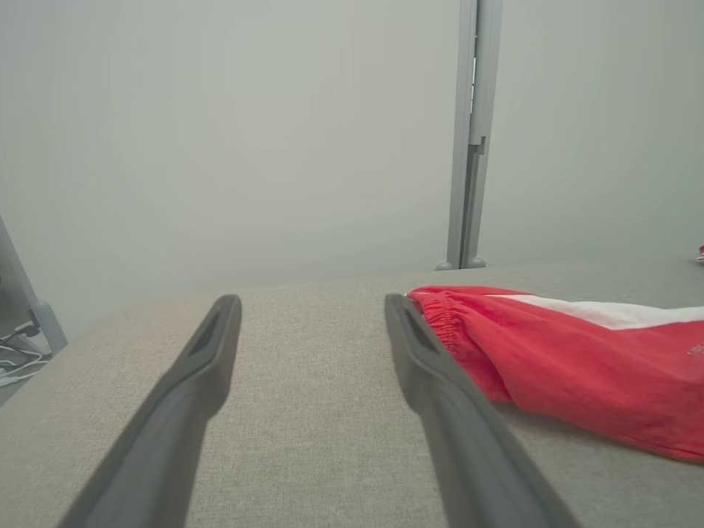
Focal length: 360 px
Input: Tell me the depth offset from pixel x=642, y=362 to pixel x=651, y=111. Report lengths in mm.
Output: 531mm more distance.
Input: what is distance between pixel x=75, y=309 and pixel x=413, y=215
Report lengths in mm.
Output: Estimated: 787mm.
Input: Can you tell how far pixel x=589, y=149 is from the camera, in mm?
Output: Roughly 769mm.
Input: Estimate how far pixel x=532, y=170 lies from pixel x=589, y=149 in the physical scene. Report lengths in mm.
Output: Roughly 119mm.
Input: How far does the camera sit from pixel x=532, y=170, in mm?
Output: Somewhere near 772mm.
Input: how far apart pixel x=609, y=199 and pixel x=651, y=111
Report lengths in mm.
Output: About 183mm.
Input: Quick one: depth of pixel x=609, y=199, in mm?
Output: Depth: 814mm.
Input: What is the depth value of pixel x=75, y=309, in mm?
Output: About 754mm.
